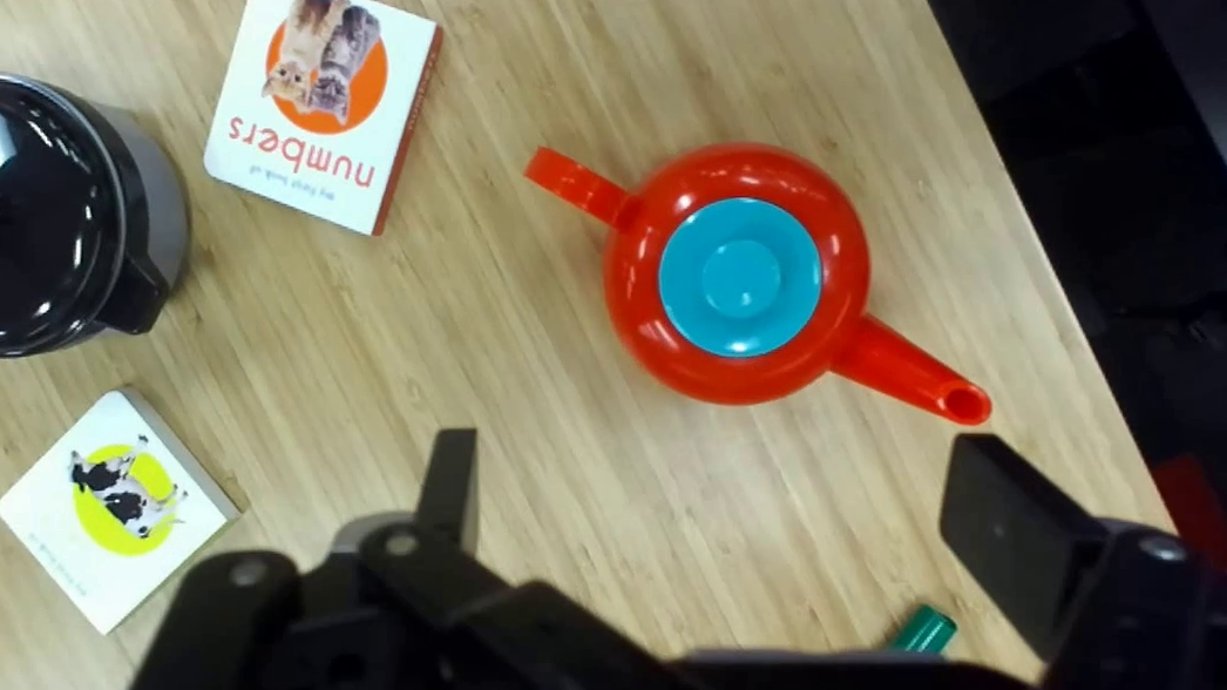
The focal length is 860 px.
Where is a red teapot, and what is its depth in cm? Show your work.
Pixel: (736, 261)
Edges: (748, 403), (771, 147)
Span in pixels = sqrt((771 - 748)**2 + (403 - 147)**2) = 257 px
True span ~ 9.6 cm
Distance from the camera = focal length * true span / span in pixels = 860 * 9.6 / 257 = 32.1 cm
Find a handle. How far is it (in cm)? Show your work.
Pixel: (553, 169)
Edges: (532, 159), (626, 213)
Span in pixels = sqrt((626 - 532)**2 + (213 - 159)**2) = 108 px
True span ~ 4.2 cm
Distance from the camera = focal length * true span / span in pixels = 860 * 4.2 / 108 = 33.4 cm
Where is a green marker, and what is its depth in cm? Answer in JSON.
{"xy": [928, 630], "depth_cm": 38.4}
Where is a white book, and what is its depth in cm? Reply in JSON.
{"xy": [115, 507], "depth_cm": 44.9}
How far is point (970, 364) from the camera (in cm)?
38.7
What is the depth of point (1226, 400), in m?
1.189
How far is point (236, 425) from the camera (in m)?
0.445
